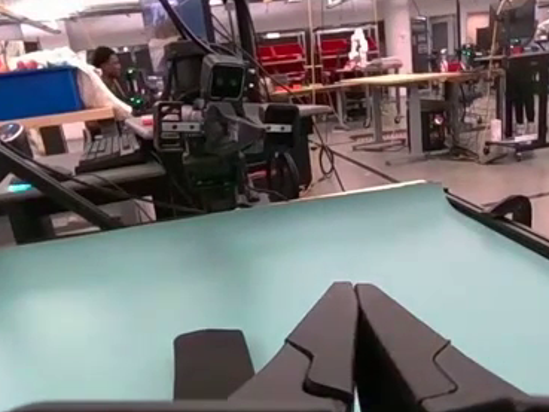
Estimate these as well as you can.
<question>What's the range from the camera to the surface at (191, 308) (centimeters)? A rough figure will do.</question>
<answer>47</answer>
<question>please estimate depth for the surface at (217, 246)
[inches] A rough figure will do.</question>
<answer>24</answer>
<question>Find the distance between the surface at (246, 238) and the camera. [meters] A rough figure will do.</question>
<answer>0.61</answer>
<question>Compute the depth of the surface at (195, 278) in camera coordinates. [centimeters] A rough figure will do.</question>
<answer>53</answer>
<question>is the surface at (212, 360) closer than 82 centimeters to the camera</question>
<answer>yes</answer>
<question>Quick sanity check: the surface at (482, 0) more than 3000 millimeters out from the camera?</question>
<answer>yes</answer>
